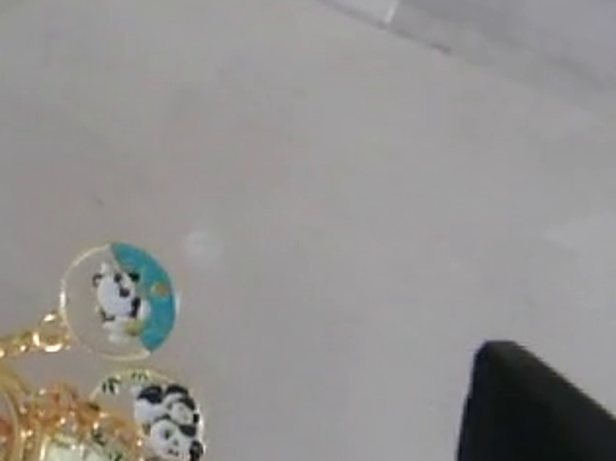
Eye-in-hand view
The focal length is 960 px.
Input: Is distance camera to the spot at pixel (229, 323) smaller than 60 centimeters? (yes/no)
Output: Yes
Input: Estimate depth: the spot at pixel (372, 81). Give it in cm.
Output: 24.8 centimeters
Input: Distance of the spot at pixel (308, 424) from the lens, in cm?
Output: 25.2 centimeters
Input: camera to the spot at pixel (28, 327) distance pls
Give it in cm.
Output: 25.4 centimeters
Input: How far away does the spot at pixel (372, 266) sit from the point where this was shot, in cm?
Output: 25.0 centimeters
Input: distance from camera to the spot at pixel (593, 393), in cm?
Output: 24.8 centimeters
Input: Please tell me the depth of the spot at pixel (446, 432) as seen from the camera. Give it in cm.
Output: 25.0 centimeters
